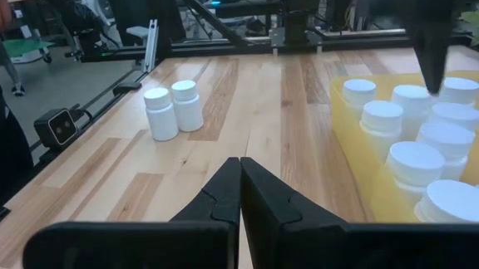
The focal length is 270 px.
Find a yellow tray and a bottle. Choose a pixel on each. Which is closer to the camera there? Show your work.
Yellow tray: at (374, 178), depth: about 23.3 cm
Bottle: at (160, 106), depth: about 37.3 cm
Compare the depths: 23.3 < 37.3
Closer to the camera: yellow tray
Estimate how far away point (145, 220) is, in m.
0.275
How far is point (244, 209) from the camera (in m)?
0.091
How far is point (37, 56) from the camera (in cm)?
402.8
